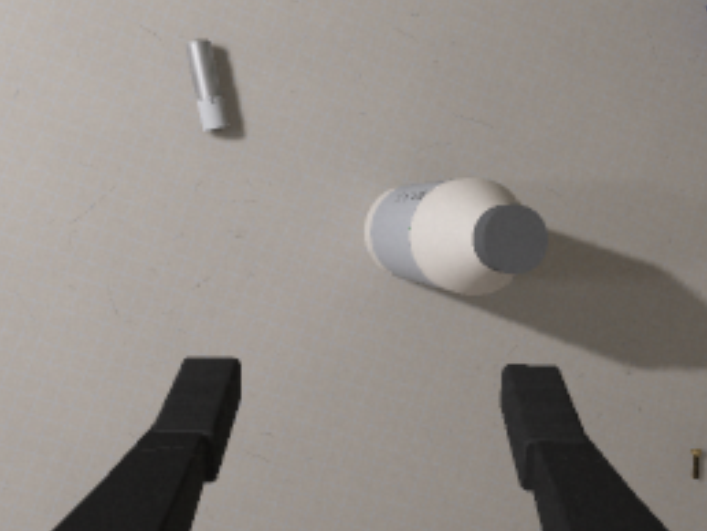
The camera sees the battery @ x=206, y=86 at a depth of 491 mm.
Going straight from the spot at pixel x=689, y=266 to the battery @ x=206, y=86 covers 329 mm.
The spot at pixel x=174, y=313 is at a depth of 510 mm.
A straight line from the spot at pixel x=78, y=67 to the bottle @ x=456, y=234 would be 236 mm long.
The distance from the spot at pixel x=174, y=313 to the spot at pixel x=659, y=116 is 329 mm.
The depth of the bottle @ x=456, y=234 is 404 mm.
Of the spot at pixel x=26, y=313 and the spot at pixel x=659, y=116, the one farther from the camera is the spot at pixel x=659, y=116.
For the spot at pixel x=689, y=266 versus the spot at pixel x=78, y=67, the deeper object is the spot at pixel x=689, y=266.
